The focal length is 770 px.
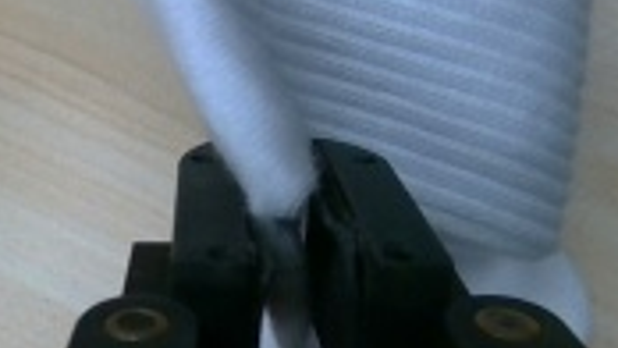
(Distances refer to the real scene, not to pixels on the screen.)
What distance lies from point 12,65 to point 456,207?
0.100 m

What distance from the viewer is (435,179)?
4.66 inches

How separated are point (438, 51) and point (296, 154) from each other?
26 mm

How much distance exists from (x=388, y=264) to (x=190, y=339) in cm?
2.1

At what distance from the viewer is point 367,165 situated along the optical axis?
0.101m

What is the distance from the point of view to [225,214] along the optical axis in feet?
0.298

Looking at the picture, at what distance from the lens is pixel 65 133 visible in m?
0.159

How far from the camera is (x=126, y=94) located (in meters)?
0.158

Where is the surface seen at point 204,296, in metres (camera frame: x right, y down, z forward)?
(-0.011, 0.012, 0.078)

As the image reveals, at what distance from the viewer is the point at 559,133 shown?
118 mm

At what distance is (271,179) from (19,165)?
0.083 m

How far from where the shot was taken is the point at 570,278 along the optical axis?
138 millimetres

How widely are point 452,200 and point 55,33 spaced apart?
3.65 inches

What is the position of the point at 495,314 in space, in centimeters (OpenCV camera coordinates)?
(1.8, 1.4, 7.8)

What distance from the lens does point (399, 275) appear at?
3.06 inches

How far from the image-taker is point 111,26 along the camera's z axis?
0.520 ft

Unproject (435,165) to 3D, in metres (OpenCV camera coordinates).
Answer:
(0.018, -0.001, 0.118)
